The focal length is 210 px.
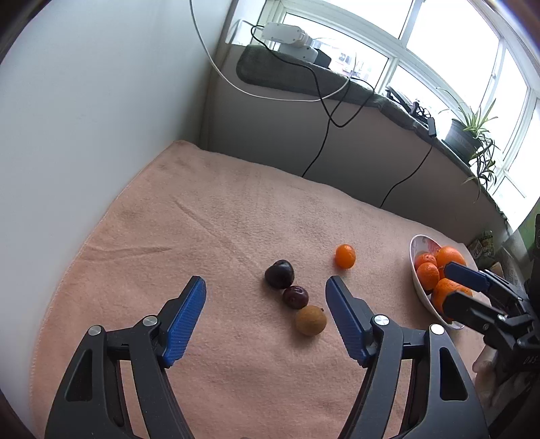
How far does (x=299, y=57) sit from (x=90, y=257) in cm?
48.8

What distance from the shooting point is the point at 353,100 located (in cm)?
34.8

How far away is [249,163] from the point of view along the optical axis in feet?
1.065

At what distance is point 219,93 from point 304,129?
0.657 ft

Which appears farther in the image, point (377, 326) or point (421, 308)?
point (421, 308)

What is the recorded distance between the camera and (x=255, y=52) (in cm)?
30.4

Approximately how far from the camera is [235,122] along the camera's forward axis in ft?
1.361

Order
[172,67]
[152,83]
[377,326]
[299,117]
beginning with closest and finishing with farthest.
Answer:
[377,326]
[152,83]
[172,67]
[299,117]

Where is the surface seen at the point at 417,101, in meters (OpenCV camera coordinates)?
(0.953, -0.775, 0.862)

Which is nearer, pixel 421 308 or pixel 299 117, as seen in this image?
pixel 421 308

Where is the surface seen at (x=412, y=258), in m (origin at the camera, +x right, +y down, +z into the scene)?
(0.216, 0.049, 0.248)

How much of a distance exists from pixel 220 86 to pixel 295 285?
0.411 m

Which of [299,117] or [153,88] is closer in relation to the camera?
[153,88]

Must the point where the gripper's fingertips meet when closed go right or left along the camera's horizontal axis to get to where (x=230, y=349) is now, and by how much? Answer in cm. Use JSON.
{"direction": "left", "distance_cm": 2.7}

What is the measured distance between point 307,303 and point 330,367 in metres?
0.068

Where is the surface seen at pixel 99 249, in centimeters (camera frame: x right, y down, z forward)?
(-15.7, 2.3, 14.9)

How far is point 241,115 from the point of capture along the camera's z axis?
40.5cm

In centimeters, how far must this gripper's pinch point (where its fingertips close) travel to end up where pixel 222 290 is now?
6.1

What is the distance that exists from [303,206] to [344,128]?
9.49 inches

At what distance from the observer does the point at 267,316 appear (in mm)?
167

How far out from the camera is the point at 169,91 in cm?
22.2

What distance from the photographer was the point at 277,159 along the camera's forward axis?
1.512 ft

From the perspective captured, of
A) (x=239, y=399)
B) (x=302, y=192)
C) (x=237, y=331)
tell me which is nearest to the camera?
(x=239, y=399)

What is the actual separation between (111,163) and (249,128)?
32.4 cm

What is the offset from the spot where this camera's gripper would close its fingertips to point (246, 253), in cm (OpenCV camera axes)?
(-1.9, -0.6, 7.6)

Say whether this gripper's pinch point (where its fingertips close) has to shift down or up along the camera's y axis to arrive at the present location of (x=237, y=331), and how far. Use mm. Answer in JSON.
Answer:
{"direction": "down", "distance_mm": 50}

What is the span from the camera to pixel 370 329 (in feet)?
0.223
